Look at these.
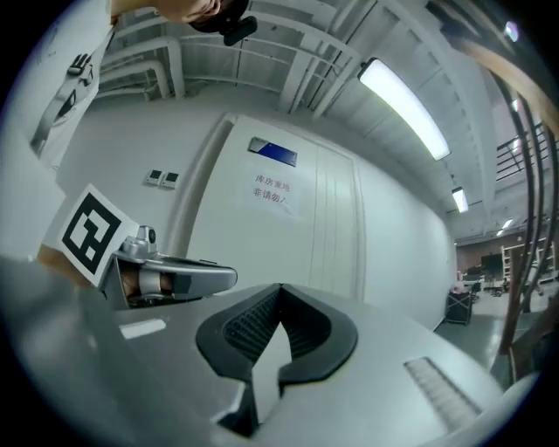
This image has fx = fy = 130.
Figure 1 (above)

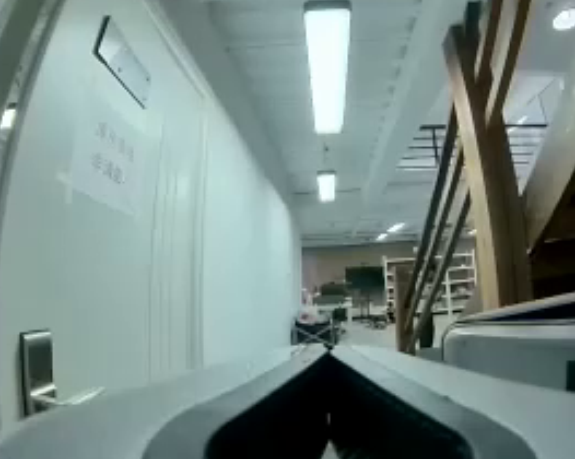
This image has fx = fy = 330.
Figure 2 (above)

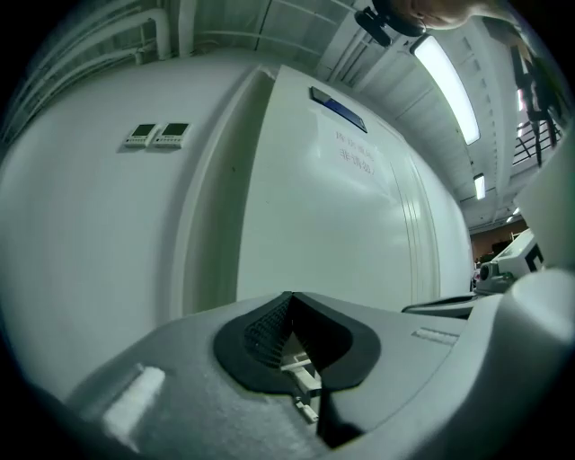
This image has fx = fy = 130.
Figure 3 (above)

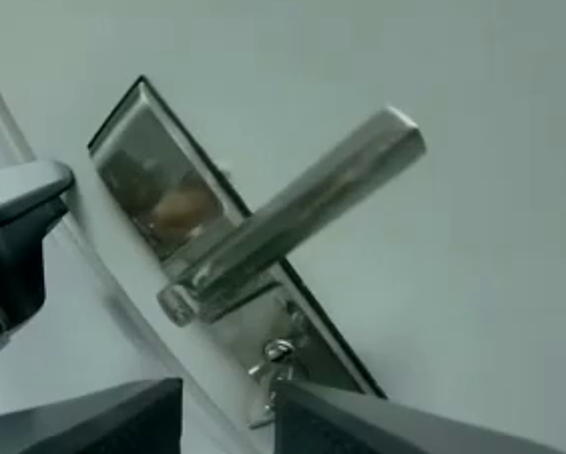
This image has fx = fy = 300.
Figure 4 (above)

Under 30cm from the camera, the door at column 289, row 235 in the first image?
No

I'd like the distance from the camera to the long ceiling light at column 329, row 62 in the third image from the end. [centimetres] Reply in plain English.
The camera's distance to the long ceiling light at column 329, row 62 in the third image from the end comes out to 139.0cm.

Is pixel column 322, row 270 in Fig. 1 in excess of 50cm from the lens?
Yes

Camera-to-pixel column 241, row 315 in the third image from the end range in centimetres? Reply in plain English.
The estimated depth of pixel column 241, row 315 in the third image from the end from the camera is 195.5cm.

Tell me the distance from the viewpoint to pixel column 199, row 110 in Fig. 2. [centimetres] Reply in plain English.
The camera is separated from pixel column 199, row 110 in Fig. 2 by 139.2cm.

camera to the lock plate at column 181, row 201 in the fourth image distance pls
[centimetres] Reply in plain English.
Looking through the camera, the lock plate at column 181, row 201 in the fourth image is about 17.2cm away.

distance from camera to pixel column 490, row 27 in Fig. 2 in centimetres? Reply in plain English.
The camera sees pixel column 490, row 27 in Fig. 2 at a depth of 99.2cm.

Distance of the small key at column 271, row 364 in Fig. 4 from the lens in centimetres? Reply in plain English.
Looking through the camera, the small key at column 271, row 364 in Fig. 4 is about 17.8cm away.

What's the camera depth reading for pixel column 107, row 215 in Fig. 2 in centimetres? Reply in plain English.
The scene depth at pixel column 107, row 215 in Fig. 2 is 75.4cm.

